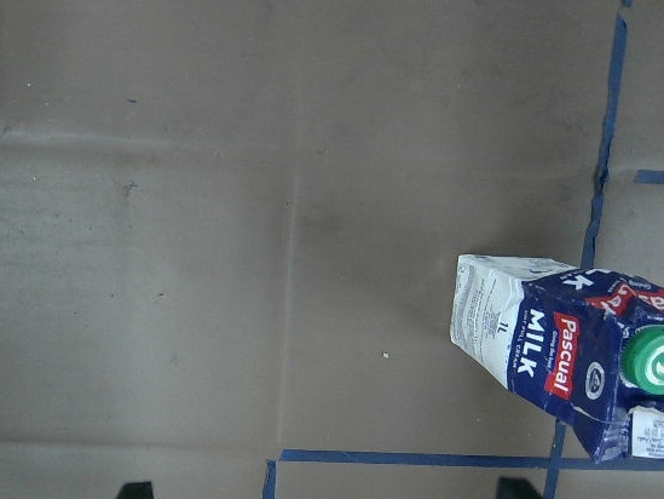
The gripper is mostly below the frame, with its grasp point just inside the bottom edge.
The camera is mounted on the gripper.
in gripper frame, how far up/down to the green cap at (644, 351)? Up 0.8 inches
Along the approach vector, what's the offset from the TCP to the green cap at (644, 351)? 3.8 inches
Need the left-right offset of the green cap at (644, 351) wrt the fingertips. Right 6.0 inches
